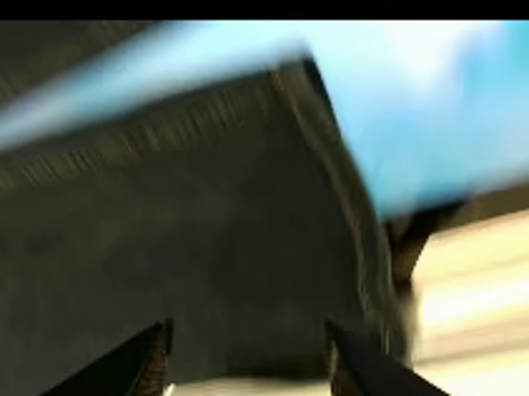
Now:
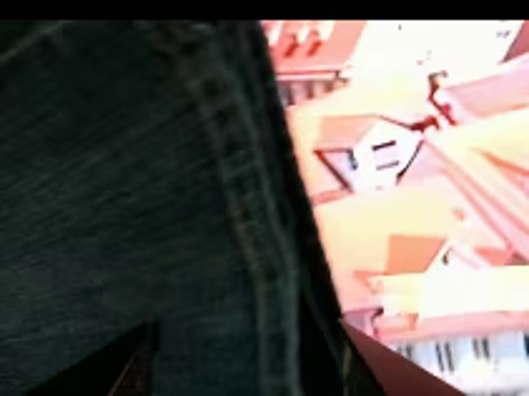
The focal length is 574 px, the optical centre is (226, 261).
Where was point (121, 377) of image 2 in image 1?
on the gripper
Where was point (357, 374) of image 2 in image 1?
on the gripper
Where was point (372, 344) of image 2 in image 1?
on the gripper
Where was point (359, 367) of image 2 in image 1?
on the gripper
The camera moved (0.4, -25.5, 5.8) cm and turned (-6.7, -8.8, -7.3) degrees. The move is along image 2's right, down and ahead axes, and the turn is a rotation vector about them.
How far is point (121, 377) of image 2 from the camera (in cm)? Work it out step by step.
In image 1: it moves with the camera, so can't triangulate
Depth ≈ 13.0 cm
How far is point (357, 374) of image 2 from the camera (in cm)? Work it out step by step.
In image 1: it moves with the camera, so can't triangulate
Depth ≈ 14.5 cm
